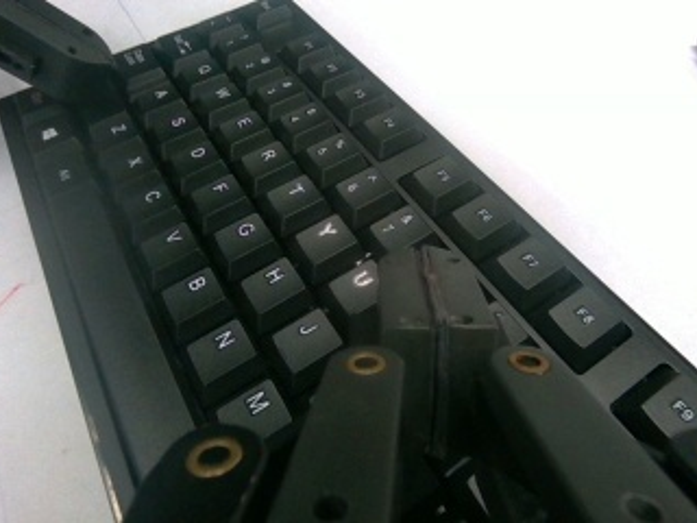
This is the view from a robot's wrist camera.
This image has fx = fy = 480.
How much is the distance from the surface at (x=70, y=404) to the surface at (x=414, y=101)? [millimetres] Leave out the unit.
160
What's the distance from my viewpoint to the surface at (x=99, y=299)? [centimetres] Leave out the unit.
13.2
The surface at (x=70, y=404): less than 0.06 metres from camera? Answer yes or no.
no
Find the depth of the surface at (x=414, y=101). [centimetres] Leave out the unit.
19.5
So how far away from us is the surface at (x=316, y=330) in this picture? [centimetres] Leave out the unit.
11.8
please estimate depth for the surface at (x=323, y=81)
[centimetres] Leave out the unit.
17.2
